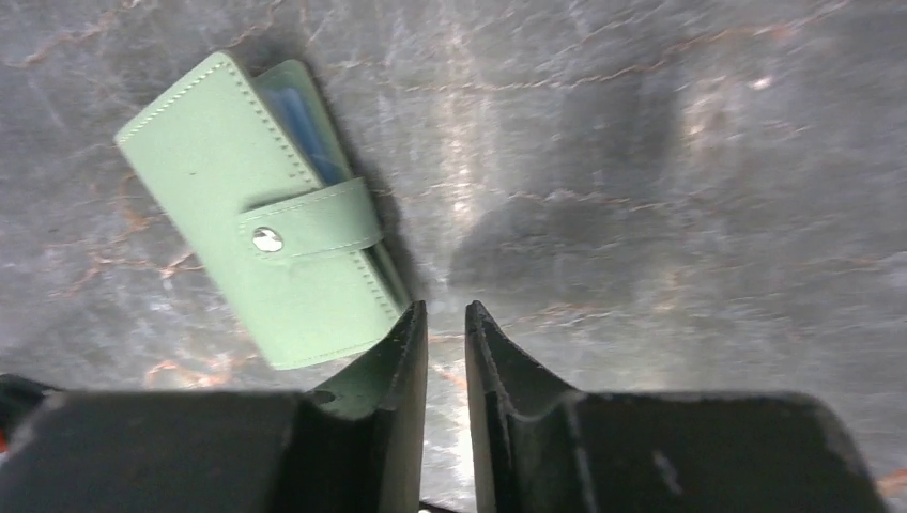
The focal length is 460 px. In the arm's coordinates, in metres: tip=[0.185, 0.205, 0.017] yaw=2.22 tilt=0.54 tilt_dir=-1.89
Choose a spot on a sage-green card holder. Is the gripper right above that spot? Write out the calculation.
Sage-green card holder: pixel (275, 221)
Spot straight below the gripper: (460, 288)
Gap right in the image ≈ -0.054 m
Gap up in the image ≈ 0.026 m
Image right, in the arm's axes = (cos(yaw), sin(yaw)) = (cos(2.22), sin(2.22)) = (-0.605, 0.797)
Image up, in the arm's axes = (-sin(yaw), cos(yaw)) = (-0.797, -0.605)
Move = gap right · image right + gap up · image up = -0.054 · (-0.605, 0.797) + 0.026 · (-0.797, -0.605) = (0.012, -0.059) m
New position = tip + move = (0.185, 0.205) + (0.012, -0.059) = (0.197, 0.146) m
Length of the move = √(0.012² + (-0.059)²) = 0.060 m
Lined up (within 0.02 m)? 0.060 ≥ 0.02, so no
